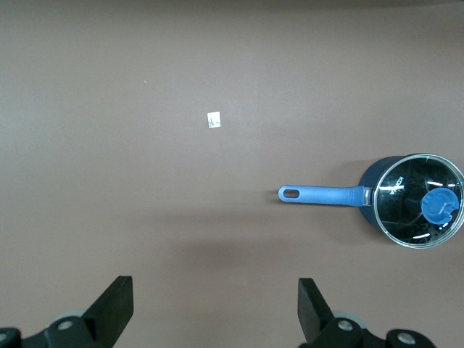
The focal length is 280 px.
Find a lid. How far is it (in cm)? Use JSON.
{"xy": [417, 195], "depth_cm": 50.7}
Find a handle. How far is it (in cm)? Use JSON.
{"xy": [292, 193], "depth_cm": 51.1}
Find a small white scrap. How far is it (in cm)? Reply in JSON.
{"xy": [213, 116], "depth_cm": 57.4}
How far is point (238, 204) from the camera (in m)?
0.587
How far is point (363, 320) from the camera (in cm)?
60.3
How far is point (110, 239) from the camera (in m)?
0.594
